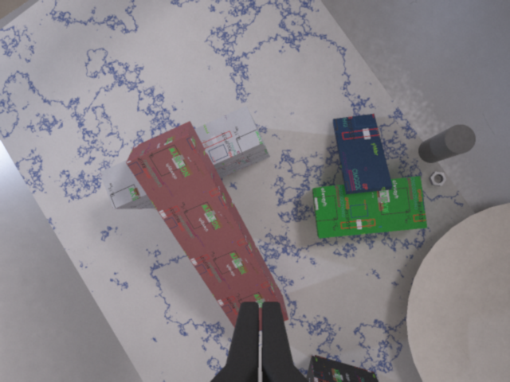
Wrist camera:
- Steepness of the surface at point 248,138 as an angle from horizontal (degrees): 0
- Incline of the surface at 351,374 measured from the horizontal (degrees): 90
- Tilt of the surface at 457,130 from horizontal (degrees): 0
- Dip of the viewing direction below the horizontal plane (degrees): 83
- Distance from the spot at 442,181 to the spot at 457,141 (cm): 6.8
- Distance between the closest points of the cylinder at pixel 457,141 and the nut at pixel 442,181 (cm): 0.9
